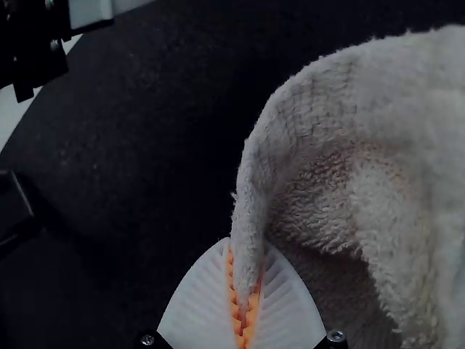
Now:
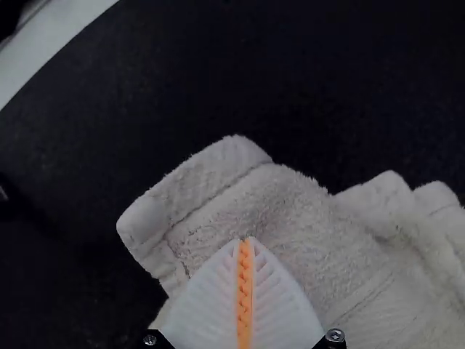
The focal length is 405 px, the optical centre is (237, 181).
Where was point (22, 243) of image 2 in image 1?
[48, 234]
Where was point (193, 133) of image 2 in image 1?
[188, 112]
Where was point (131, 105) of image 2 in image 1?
[135, 93]
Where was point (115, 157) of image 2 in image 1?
[122, 143]
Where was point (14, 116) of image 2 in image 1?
[36, 118]
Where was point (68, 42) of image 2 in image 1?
[79, 42]
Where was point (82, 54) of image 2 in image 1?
[91, 52]
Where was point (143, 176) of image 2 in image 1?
[147, 157]
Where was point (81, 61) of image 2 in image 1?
[91, 58]
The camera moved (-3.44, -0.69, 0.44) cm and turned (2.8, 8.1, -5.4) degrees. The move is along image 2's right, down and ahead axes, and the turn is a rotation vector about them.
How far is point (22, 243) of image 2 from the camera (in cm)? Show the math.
Same point in image 1: (48, 234)
Lens distortion: too large to triangulate
Depth by eye ≈ 25.6 cm
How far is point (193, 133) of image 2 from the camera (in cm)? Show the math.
Same point in image 1: (188, 112)
Lens distortion: small
Without the rotation = (188, 112) rotated by (-2.8, -8.1, 5.4) degrees = (135, 124)
Shift in x = 135 - 193 = -58 px
Pixels from centre = 135 - 237 = -102 px
Depth = (focal length × move right - pixels from centre × move ahead) / shift = (405 × (-3.44) - (-102) × 0.44) / (-58) = (-1393.2 - (-44.88)) / (-58) = -1348.32 / (-58) = 23.2 cm
